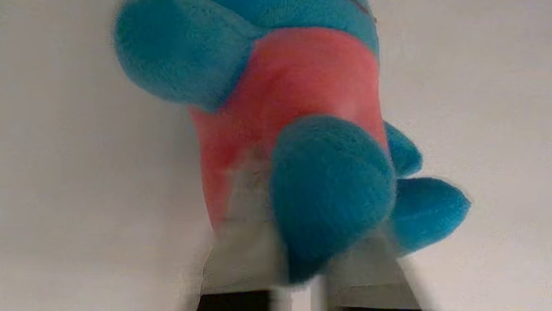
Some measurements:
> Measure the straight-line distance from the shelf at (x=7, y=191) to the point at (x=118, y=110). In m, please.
0.071 meters
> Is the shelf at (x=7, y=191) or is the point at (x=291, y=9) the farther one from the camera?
the shelf at (x=7, y=191)
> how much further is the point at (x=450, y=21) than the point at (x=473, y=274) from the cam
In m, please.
0.048 meters
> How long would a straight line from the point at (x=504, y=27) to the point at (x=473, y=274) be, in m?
0.177 meters
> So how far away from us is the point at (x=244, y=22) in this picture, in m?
0.142 meters
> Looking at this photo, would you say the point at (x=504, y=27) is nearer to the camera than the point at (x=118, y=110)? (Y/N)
N
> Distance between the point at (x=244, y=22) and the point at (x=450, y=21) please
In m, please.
0.207 meters
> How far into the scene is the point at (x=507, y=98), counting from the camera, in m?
0.287 meters
